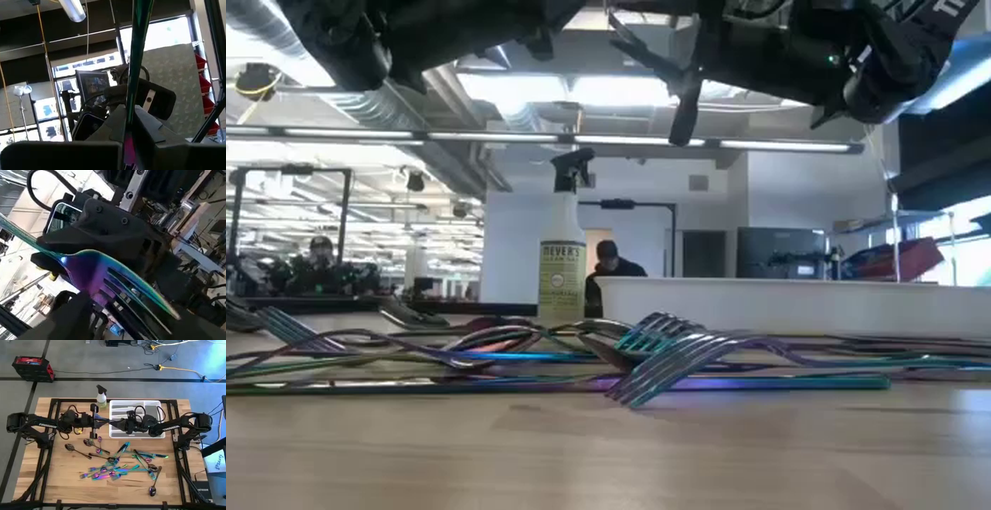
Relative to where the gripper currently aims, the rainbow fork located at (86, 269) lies 0.7 in to the left and 0.4 in up.
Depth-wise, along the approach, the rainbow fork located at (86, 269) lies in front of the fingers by 0.6 in.
